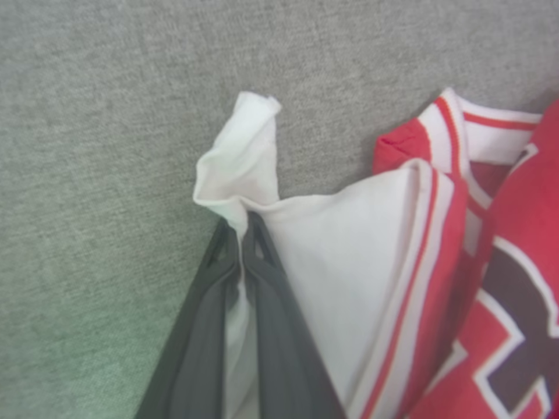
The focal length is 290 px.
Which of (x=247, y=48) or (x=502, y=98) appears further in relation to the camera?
(x=502, y=98)

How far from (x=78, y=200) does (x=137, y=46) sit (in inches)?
1.97

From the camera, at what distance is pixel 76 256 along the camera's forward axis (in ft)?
0.27

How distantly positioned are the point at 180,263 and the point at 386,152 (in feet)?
0.24

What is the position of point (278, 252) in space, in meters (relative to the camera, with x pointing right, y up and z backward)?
(0.000, -0.014, -0.091)

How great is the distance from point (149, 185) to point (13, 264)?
0.157ft

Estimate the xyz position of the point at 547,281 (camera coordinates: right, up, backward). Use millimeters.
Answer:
(68, -18, -75)

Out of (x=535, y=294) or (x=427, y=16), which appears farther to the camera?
(x=427, y=16)

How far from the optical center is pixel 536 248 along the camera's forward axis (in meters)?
0.08

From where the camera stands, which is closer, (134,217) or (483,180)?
(134,217)

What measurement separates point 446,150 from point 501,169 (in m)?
0.03

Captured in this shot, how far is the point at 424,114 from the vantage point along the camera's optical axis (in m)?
0.10

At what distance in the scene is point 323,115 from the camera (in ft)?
0.31

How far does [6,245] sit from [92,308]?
3.2 centimetres

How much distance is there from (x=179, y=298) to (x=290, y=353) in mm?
45

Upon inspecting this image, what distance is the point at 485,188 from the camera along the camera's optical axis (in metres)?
0.11

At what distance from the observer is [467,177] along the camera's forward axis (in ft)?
0.33

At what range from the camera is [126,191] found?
83 mm

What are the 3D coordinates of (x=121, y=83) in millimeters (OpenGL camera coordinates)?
(-47, 38, -80)

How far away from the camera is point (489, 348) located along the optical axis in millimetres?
73

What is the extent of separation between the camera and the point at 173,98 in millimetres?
84
